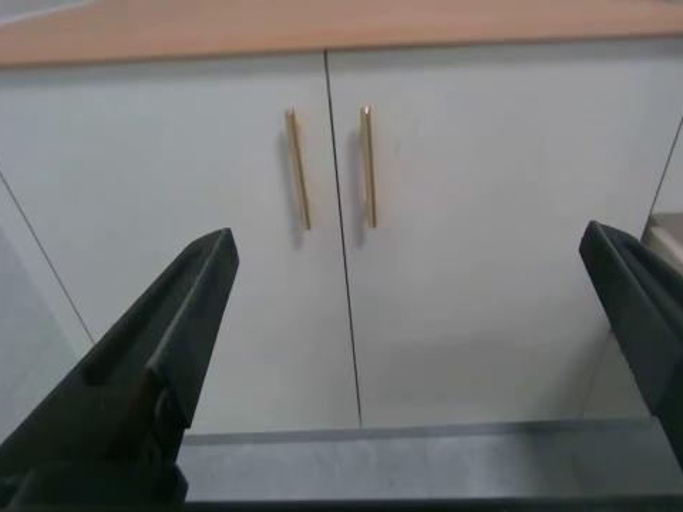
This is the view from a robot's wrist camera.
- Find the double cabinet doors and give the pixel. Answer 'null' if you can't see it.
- (336, 214)
